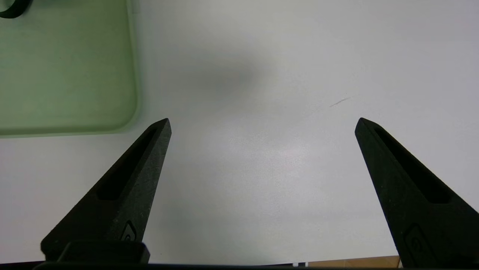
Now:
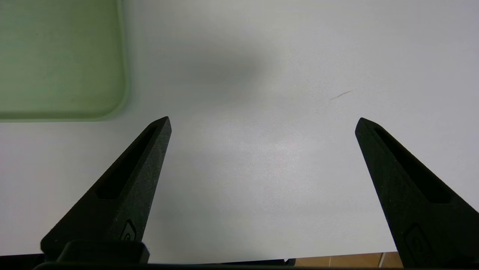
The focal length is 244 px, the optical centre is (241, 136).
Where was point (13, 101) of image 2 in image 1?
[38, 116]
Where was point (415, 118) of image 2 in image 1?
[415, 122]
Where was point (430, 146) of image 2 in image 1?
[432, 149]
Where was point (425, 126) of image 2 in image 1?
[426, 130]
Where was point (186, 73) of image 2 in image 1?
[192, 86]
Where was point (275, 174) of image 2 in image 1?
[279, 180]
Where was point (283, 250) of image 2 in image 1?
[290, 254]
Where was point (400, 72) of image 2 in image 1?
[397, 77]
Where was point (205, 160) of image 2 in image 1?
[211, 167]
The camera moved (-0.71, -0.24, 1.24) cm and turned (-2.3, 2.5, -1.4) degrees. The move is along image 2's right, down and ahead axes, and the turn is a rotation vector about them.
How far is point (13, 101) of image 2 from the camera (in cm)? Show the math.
Same point in image 1: (38, 116)
Lens distortion: small
Without the rotation = (38, 116) rotated by (2.3, -2.5, 1.4) degrees = (19, 100)
Disparity in x = 19 - 13 = 6 px, too small to triangulate
Depth ≈ 21.3 cm
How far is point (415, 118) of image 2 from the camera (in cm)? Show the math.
Same point in image 1: (415, 122)
Lens distortion: small
Without the rotation = (415, 122) rotated by (2.3, -2.5, 1.4) degrees = (400, 117)
Disparity in x = 400 - 415 = -15 px
Pixels from centre = 400 - 241 = 159 px
Depth = (focal length × move right - pixels from centre × move ahead) / disparity = (244 × (-0.71) - 159 × 1.24) / (-15) = (-173.24 - 197.16) / (-15) = -370.4 / (-15) = 24.7 cm
